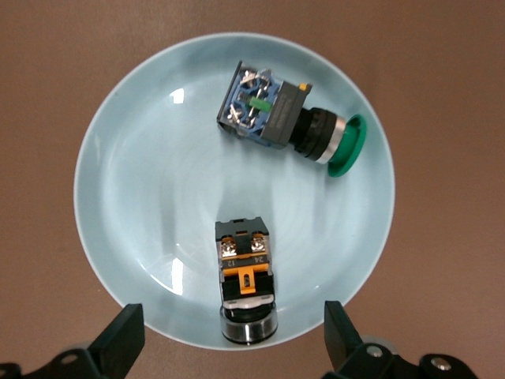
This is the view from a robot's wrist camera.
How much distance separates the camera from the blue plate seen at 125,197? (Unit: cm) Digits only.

18.2

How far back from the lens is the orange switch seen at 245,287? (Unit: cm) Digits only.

16.4

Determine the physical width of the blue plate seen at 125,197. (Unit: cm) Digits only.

18.4

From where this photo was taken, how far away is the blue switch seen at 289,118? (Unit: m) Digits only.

0.161

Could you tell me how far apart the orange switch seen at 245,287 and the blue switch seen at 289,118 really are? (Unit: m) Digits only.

0.093

